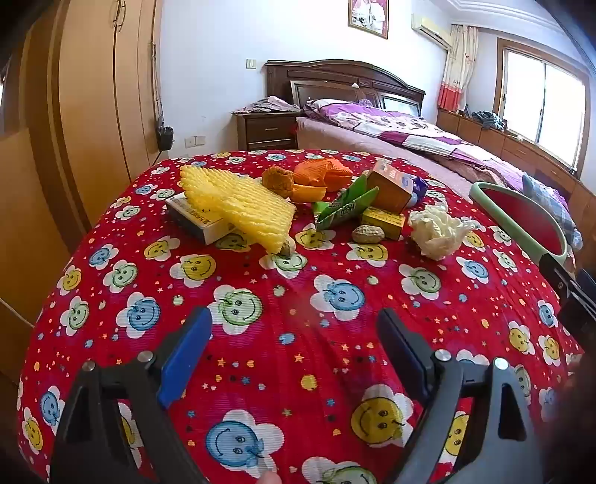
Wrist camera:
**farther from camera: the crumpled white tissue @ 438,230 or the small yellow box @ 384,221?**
The small yellow box.

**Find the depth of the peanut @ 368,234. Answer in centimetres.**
About 19.4 centimeters.

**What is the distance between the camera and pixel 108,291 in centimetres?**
About 13.9 centimeters.

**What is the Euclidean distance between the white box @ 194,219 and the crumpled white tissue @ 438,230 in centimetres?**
About 20.6 centimeters.

